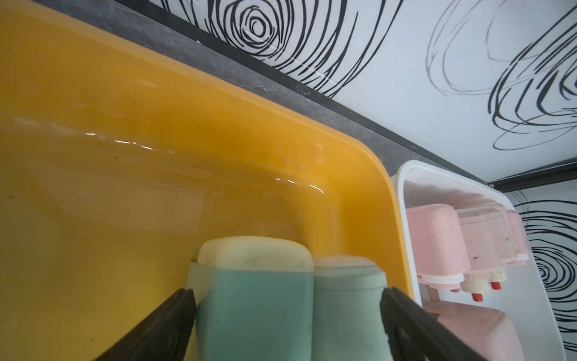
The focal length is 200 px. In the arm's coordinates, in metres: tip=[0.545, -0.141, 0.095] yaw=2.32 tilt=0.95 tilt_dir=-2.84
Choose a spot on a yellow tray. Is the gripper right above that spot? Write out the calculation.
Yellow tray: pixel (151, 161)
Where the gripper would land: (286, 296)
Error right in the image ≈ -0.071 m
Error up in the image ≈ 0.081 m
Image right, in the arm's axes = (cos(yaw), sin(yaw)) = (cos(2.32), sin(2.32)) = (-0.681, 0.732)
Image up, in the arm's axes = (-sin(yaw), cos(yaw)) = (-0.732, -0.681)
Move = error right · image right + error up · image up = -0.071 · (-0.681, 0.732) + 0.081 · (-0.732, -0.681) = (-0.011, -0.107) m
Target = tip + move = (0.545, -0.141) + (-0.011, -0.107) = (0.534, -0.248) m
Distance to move = √((-0.011)² + (-0.107)²) = 0.108 m
Lined up (within 0.02 m)? 0.108 ≥ 0.02, so no
